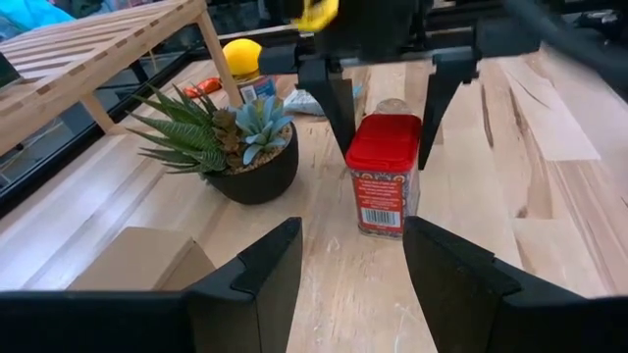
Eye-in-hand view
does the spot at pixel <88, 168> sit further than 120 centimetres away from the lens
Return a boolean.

false

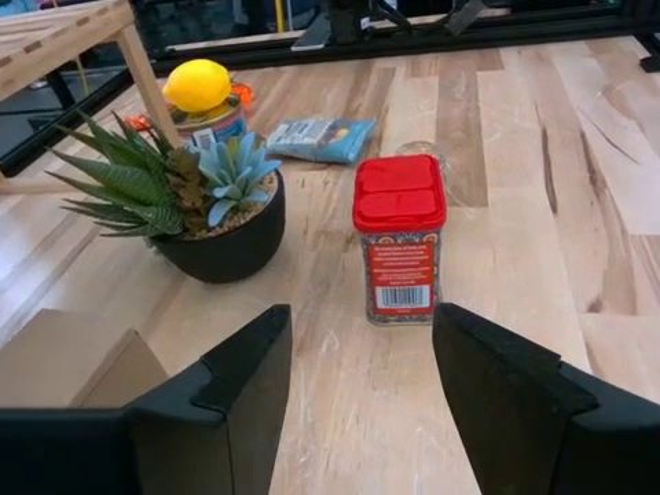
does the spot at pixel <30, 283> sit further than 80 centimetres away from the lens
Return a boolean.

false

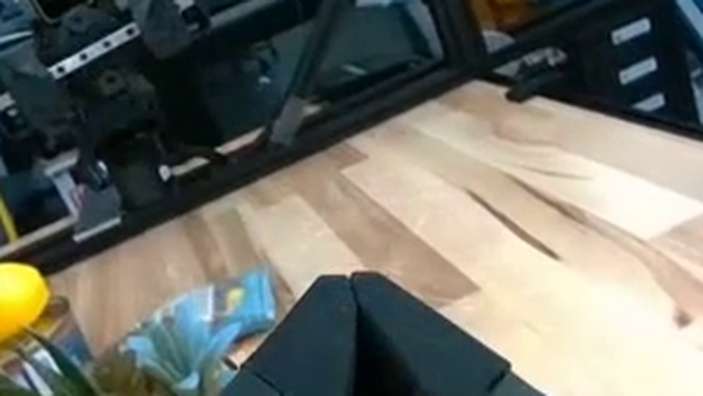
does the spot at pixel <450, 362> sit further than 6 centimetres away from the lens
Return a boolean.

true

